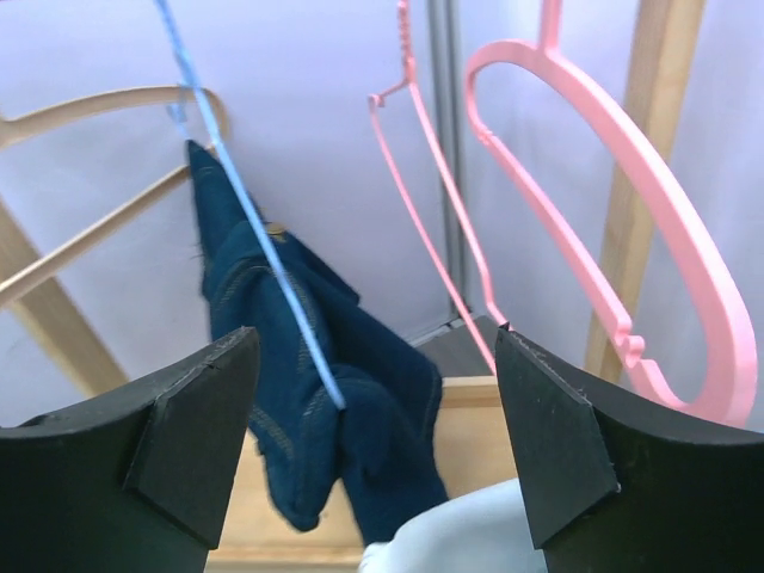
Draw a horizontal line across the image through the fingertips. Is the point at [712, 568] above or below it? below
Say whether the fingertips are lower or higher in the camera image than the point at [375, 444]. higher
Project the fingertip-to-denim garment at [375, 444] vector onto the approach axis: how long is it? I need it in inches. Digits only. 0.9
